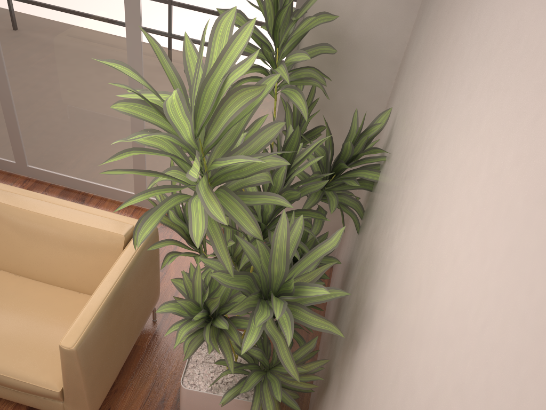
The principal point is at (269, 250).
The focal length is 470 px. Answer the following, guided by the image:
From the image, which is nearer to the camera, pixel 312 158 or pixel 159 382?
pixel 312 158

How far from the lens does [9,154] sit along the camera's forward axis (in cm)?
379

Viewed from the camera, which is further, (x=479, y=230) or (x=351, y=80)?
(x=351, y=80)

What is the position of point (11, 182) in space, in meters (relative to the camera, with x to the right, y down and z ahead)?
(-2.10, -0.56, 3.84)

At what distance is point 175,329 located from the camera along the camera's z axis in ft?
6.32

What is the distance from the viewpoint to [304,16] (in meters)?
2.66

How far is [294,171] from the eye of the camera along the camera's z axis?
2090mm

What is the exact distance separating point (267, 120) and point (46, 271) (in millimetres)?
1639

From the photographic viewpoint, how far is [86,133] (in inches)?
137

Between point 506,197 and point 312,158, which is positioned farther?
point 312,158

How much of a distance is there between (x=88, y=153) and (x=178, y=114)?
2.63 m

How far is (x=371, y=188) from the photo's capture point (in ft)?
8.07

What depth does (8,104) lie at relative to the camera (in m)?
3.47

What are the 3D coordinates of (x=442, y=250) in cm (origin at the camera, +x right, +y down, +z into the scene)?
(36, 0, 98)

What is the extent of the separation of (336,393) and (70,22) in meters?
2.74

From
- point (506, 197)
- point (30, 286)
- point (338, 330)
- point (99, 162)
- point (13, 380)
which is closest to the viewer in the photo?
point (506, 197)

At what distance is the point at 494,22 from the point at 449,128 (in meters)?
0.25

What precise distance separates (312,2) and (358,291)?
1375mm

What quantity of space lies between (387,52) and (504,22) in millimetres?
1839

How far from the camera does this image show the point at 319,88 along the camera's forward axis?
114 inches

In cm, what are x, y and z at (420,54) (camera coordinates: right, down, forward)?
(65, -85, 204)

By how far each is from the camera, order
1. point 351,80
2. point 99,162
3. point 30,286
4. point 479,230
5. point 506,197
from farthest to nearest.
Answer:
1. point 99,162
2. point 351,80
3. point 30,286
4. point 479,230
5. point 506,197

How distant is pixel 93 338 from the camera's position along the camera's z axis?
2.06m
